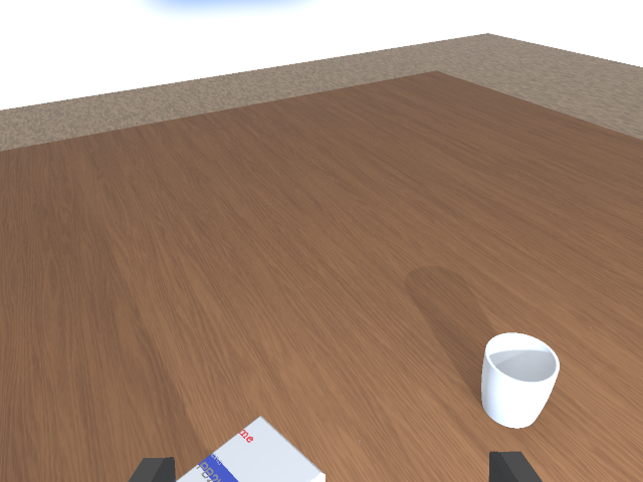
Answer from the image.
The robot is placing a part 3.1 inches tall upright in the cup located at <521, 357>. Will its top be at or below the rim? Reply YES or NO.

NO

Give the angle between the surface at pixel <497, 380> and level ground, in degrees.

90

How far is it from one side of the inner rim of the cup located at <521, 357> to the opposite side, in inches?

2.1

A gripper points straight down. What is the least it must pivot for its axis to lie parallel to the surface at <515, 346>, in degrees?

2

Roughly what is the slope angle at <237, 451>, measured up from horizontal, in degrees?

0

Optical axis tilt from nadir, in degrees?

57

